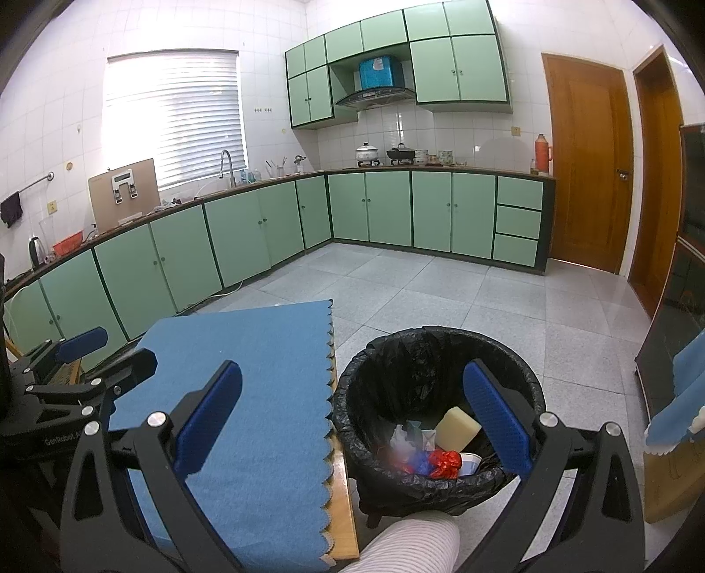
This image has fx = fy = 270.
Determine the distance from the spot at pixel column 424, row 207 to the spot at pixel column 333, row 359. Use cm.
189.1 centimeters.
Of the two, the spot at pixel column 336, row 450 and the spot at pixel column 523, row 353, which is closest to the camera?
The spot at pixel column 336, row 450.
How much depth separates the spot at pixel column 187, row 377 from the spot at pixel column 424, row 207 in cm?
163.9 centimeters.
